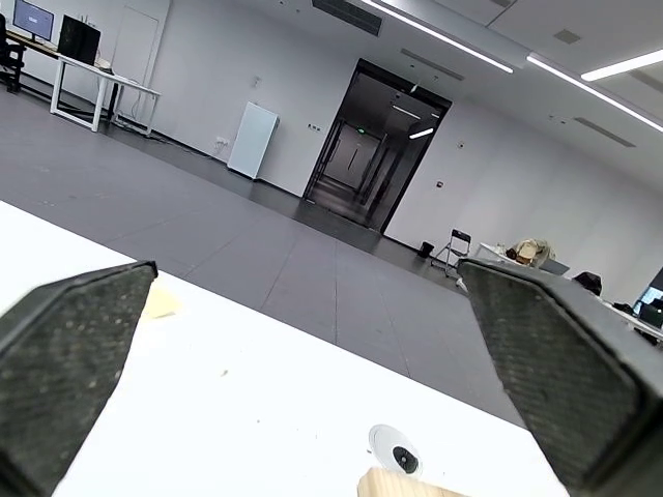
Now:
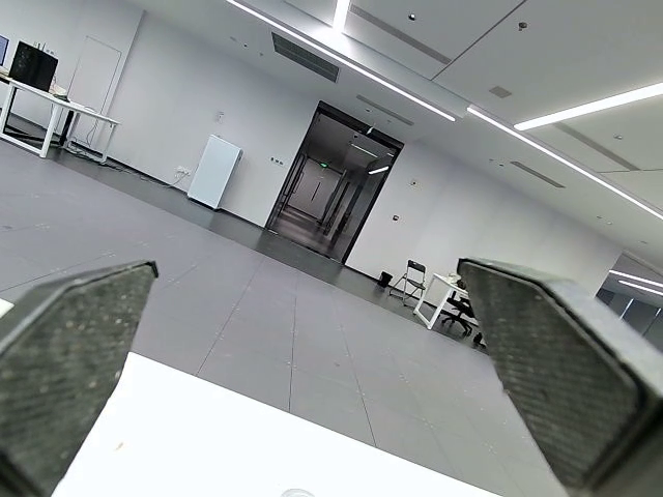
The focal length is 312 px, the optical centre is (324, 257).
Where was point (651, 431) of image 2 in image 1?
on the gripper
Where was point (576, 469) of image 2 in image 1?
on the gripper
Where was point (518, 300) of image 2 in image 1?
on the gripper
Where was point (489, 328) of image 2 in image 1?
on the gripper
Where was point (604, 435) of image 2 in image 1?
on the gripper
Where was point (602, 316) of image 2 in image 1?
on the gripper
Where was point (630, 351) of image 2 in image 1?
on the gripper
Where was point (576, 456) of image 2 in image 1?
on the gripper
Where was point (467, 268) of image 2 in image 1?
on the gripper
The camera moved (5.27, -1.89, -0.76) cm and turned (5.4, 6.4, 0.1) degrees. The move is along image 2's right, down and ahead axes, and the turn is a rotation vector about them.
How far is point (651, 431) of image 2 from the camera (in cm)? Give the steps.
In image 1: it moves with the camera, so can't triangulate
Estimated depth ≈ 5.6 cm
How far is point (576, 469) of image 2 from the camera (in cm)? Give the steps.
In image 1: it moves with the camera, so can't triangulate
Estimated depth ≈ 7.0 cm
